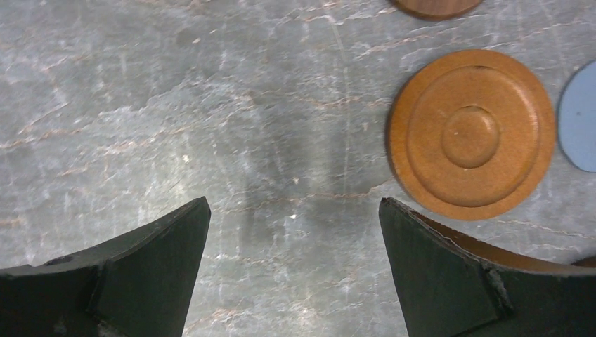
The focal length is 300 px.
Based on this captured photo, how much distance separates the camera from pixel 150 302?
3.54 inches

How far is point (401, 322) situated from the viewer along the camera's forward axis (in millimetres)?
211

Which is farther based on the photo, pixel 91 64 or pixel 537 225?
pixel 537 225

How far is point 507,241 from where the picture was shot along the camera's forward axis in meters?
0.211

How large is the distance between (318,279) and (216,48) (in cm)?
16.5

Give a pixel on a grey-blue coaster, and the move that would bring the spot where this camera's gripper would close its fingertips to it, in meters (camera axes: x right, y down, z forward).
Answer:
[580, 115], offset (0.194, -0.053, 0.055)

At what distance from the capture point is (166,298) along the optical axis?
100mm

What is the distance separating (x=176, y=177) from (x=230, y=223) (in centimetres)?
4.7

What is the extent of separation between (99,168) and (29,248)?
0.070 m

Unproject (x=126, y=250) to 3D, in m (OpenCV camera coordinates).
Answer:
(-0.047, 0.022, 0.083)

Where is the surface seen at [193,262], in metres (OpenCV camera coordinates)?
(-0.043, 0.039, 0.127)

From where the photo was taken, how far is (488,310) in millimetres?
65

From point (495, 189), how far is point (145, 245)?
207 millimetres

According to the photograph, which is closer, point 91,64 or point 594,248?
point 91,64

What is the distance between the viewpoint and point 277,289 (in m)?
0.205

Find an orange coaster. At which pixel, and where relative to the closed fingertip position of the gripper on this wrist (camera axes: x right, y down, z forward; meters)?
[471,134], offset (0.116, -0.040, 0.048)

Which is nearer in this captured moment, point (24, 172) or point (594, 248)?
point (24, 172)

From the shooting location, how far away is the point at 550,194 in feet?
0.688

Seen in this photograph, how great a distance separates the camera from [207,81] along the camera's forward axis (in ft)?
0.633
